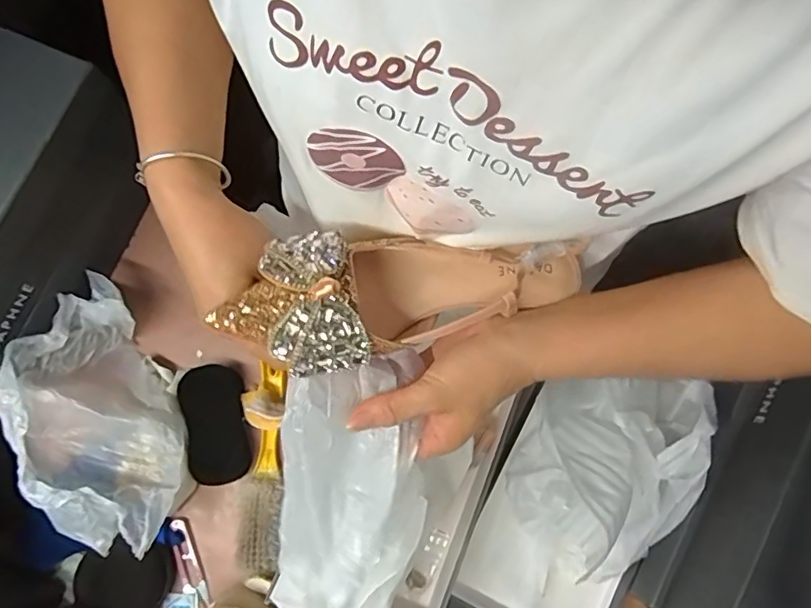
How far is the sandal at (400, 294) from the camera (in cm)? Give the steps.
Edges: (213, 328), (575, 243)
Actual size across the line of sight: about 24.1 cm
Size in the image = sqrt((575 - 213)^2 + (328 - 243)^2) = 372 px
Focal length: about 550 px
Depth = focal length * actual size / size in the image = 550 * 24.1 / 372 = 35.6 cm
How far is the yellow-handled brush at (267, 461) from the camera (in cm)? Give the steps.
Edges: (266, 362), (257, 576)
Actual size across the line of sight: about 23.1 cm
Size in the image = sqrt((266 - 257)^2 + (576 - 362)^2) = 214 px
Depth = focal length * actual size / size in the image = 550 * 23.1 / 214 = 59.4 cm
